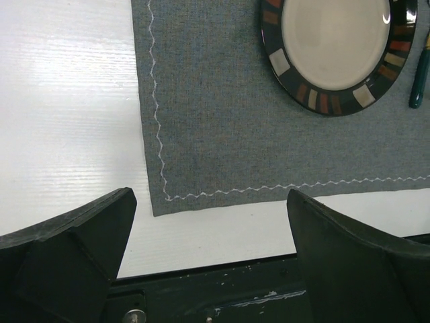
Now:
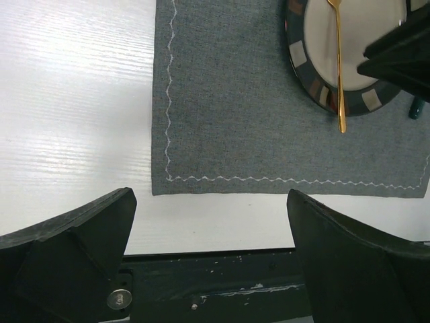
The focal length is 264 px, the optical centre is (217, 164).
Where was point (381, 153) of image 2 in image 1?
[384, 147]
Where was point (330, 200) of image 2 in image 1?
[334, 201]
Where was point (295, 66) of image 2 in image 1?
[278, 74]
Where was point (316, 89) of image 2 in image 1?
[304, 94]
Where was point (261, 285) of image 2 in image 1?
[274, 293]
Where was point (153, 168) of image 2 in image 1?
[151, 191]
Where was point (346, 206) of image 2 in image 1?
[352, 204]
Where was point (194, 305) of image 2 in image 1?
[209, 319]
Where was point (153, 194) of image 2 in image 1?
[154, 215]
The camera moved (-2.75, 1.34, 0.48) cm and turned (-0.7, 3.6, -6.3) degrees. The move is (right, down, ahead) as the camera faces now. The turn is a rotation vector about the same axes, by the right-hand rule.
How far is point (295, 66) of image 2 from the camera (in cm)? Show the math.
Same point in image 1: (278, 74)
Lens distortion: small
With the camera's turn undone = (278, 74) rotated by (0.7, -3.6, 6.3) degrees = (271, 78)
Shift in x = 271 - 295 = -24 px
Pixels from centre = 271 - 217 = 54 px
Depth = (focal length * move right - pixels from centre * move ahead) / shift = (264 * (-2.75) - 54 * 0.48) / (-24) = (-726 - 25.92) / (-24) = -751.92 / (-24) = 31.3 cm
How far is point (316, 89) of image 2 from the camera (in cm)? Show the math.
Same point in image 1: (304, 94)
Lens distortion: small
With the camera's turn undone = (304, 94) rotated by (0.7, -3.6, 6.3) degrees = (293, 101)
Shift in x = 293 - 316 = -23 px
Pixels from centre = 293 - 217 = 76 px
Depth = (focal length * move right - pixels from centre * move ahead) / shift = (264 * (-2.75) - 76 * 0.48) / (-23) = (-726 - 36.48) / (-23) = -762.48 / (-23) = 33.2 cm
